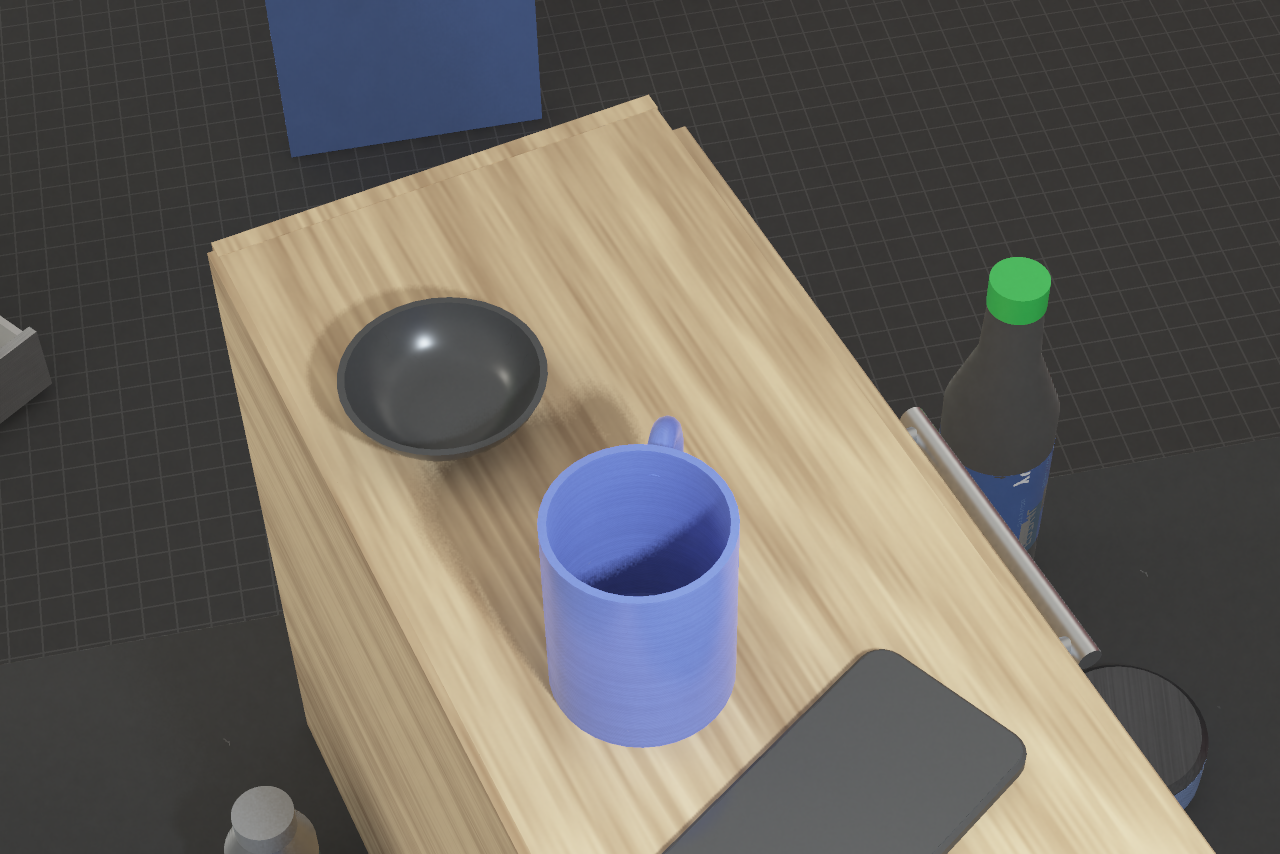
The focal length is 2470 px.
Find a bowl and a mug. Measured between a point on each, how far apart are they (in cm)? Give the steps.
Bowl: at (442, 378), depth ~ 99.2 cm
Mug: at (640, 549), depth ~ 90.2 cm
Offset in the image plane ~ 10.2 cm
Depth offset = 99.2 - 90.2 = 9.0 cm
Straight-line distance = sqrt(offset in the image plane**2 + depth offset**2) = sqrt(10.2**2 + 9.0**2) = 13.6 cm
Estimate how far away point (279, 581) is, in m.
1.213
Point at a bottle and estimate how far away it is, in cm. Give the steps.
Position in the image: (1008, 400)
Edges: (944, 394), (1059, 413)
Size in the image = sqrt((1059 - 944)**2 + (413 - 394)**2) = 117 px
Real size ~ 5.9 cm
Depth = focal length * real size / size in the image = 2470 * 5.9 / 117 = 124.6 cm
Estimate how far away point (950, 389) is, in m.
1.273
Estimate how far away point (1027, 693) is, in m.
0.895
